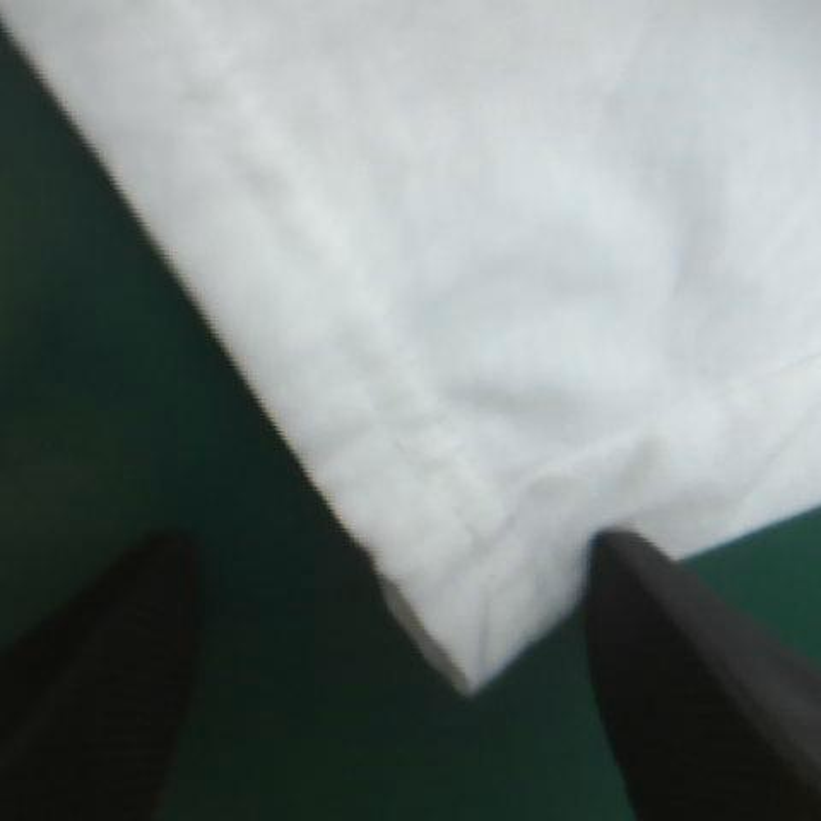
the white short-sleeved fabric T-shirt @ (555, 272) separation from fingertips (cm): 4.9
